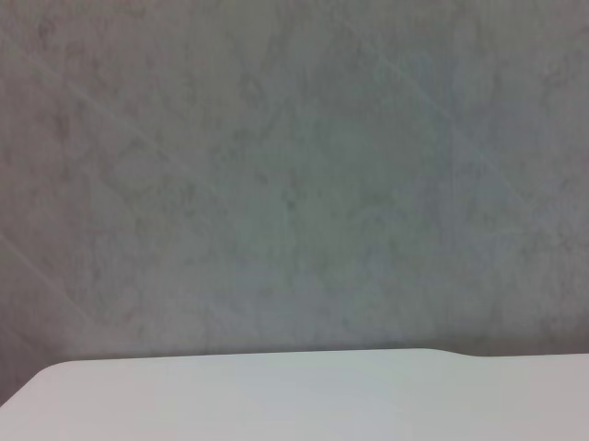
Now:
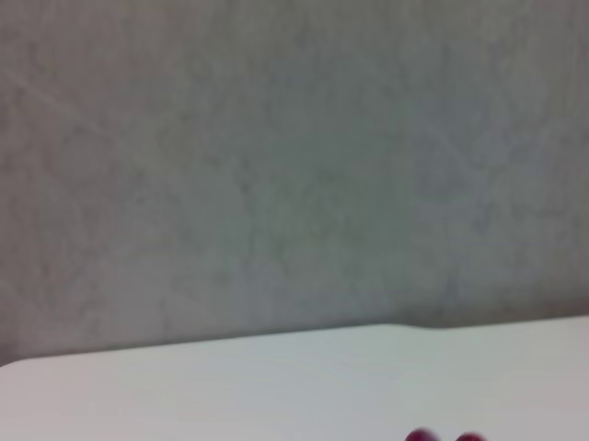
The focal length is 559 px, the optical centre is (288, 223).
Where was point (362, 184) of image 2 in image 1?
[407, 206]
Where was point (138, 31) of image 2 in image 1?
[197, 51]
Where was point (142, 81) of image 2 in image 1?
[198, 98]
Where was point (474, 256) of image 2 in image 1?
[518, 284]
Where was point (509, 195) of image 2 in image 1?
[556, 223]
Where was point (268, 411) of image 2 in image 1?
[307, 426]
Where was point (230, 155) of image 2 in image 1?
[279, 173]
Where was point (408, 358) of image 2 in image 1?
[448, 383]
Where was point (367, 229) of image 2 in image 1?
[410, 251]
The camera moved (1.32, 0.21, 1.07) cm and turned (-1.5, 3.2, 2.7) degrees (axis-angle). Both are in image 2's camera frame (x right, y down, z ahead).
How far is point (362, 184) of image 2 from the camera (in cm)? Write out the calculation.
In image 1: (407, 206)
Lens distortion: small
Corrected for the turn = (407, 206) rotated by (1.5, -3.2, -2.7) degrees = (374, 187)
Parallax in x = 374 - 362 = 12 px
Pixels from centre = 374 - 288 = 86 px
Depth = (focal length × move right - pixels from centre × move ahead) / parallax = (559 × 1.32 - 86 × 1.07) / 12 = (737.88 - 92.02) / 12 = 645.86 / 12 = 53.8 cm
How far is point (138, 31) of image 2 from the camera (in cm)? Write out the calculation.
In image 1: (197, 51)
Lens distortion: small
Corrected for the turn = (197, 51) rotated by (1.5, -3.2, -2.7) degrees = (155, 38)
Parallax in x = 155 - 138 = 17 px
Pixels from centre = 155 - 288 = -133 px
Depth = (focal length × move right - pixels from centre × move ahead) / parallax = (559 × 1.32 - (-133) × 1.07) / 17 = (737.88 - (-142.31)) / 17 = 880.19 / 17 = 51.8 cm
